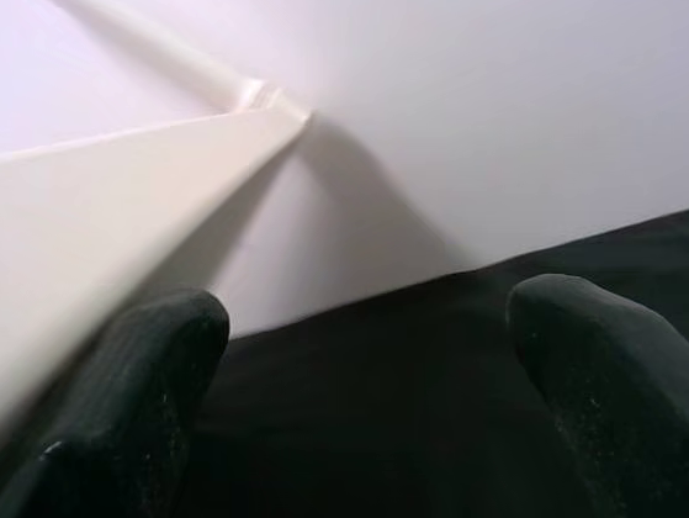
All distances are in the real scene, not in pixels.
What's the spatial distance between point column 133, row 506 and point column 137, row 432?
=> About 10 mm
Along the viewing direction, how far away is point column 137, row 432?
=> About 63 mm
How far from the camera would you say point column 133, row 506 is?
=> About 64 mm
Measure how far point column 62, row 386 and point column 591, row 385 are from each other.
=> About 75 mm
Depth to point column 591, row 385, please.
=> About 76 mm
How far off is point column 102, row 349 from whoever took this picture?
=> About 71 mm
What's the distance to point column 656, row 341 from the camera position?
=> About 71 mm
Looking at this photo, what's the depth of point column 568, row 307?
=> About 83 mm
